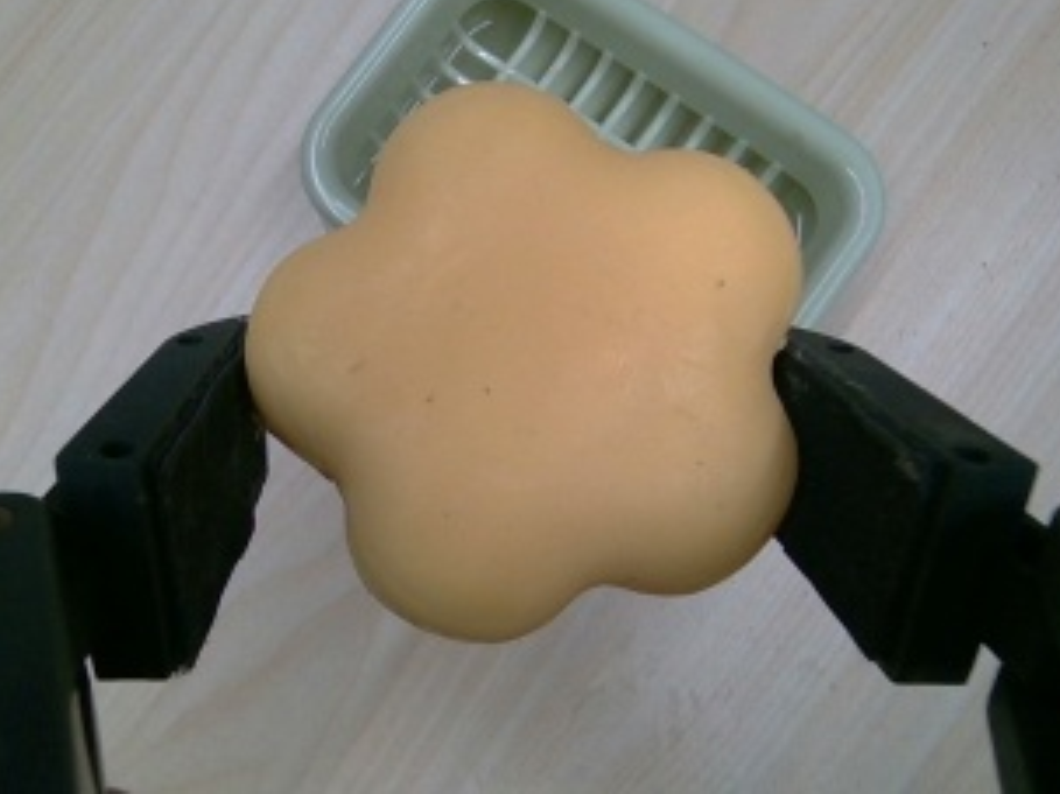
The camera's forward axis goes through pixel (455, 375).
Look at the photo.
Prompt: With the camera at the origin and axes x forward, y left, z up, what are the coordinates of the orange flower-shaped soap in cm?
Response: (8.0, -0.6, 0.4)

